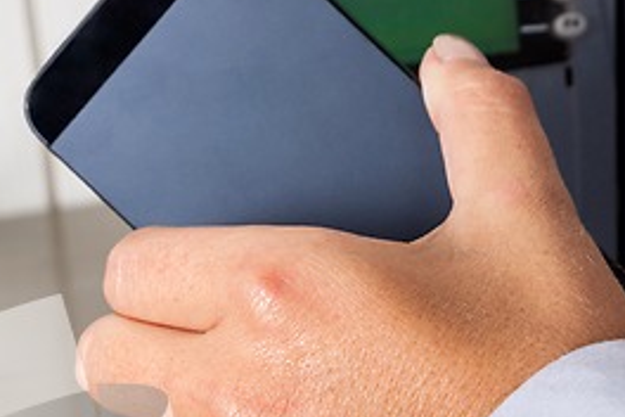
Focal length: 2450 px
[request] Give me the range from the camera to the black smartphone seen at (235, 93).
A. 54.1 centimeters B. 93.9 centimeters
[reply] A
